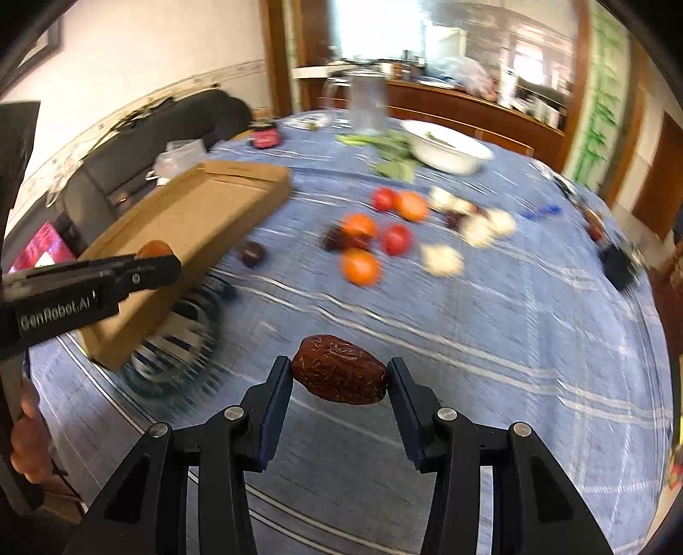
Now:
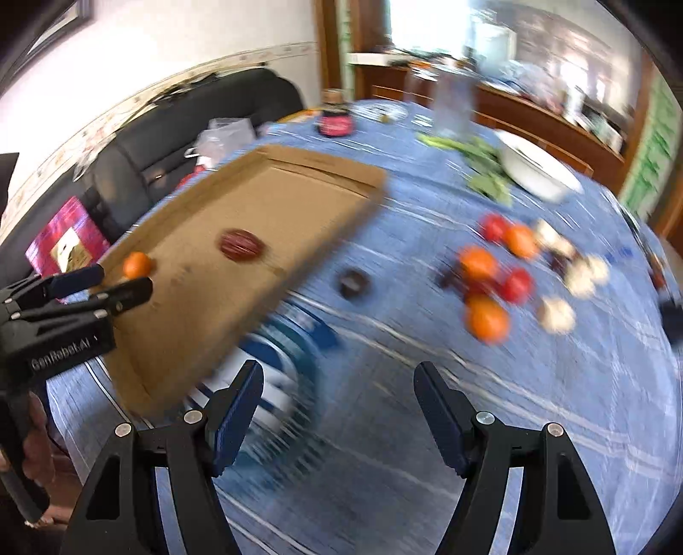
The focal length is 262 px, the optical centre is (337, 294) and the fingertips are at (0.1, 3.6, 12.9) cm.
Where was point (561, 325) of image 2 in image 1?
[444, 265]
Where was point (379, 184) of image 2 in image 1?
[285, 181]
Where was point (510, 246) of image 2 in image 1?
[400, 211]
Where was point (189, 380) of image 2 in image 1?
[132, 334]
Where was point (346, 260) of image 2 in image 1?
[251, 239]
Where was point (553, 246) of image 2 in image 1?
[448, 207]
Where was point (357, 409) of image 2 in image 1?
[248, 343]
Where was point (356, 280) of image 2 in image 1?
[253, 251]
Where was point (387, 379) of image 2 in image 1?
[273, 319]
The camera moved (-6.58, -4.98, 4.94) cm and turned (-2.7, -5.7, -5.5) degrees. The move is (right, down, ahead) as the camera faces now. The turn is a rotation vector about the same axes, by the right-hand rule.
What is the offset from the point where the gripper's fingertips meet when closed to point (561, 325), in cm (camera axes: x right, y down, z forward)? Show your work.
Match in image 1: (444, 265)
Lens distortion: too large to triangulate
Depth by eye ≈ 15.6 cm
Right of the camera ≈ 18.4 cm
Down from the camera ≈ 2.6 cm
From the fingertips = (right, down, depth) − fingertips = (18.4, 2.6, 15.6) − (0.1, 3.6, 12.9) = (18.3, -1.0, 2.7) cm
Between the fingers? no
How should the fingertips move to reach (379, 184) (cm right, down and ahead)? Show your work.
Match in image 1: (285, 181)
Lens distortion: too large to triangulate
Depth by eye ≈ 25.6 cm
Right of the camera ≈ 4.4 cm
Down from the camera ≈ -11.5 cm
From the fingertips = (right, down, depth) − fingertips = (4.4, -11.5, 25.6) − (0.1, 3.6, 12.9) = (4.3, -15.1, 12.7) cm
Between the fingers? no
